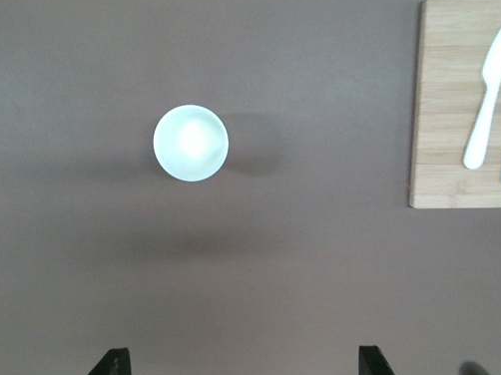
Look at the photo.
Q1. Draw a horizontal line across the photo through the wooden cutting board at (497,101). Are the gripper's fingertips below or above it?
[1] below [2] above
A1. 1

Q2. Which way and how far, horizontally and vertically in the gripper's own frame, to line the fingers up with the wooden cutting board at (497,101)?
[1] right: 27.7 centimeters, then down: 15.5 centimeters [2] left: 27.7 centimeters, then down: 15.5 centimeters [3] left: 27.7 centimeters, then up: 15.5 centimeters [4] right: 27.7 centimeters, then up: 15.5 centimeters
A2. 4

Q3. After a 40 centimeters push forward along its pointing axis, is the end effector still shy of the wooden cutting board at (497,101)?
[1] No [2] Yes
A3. 1

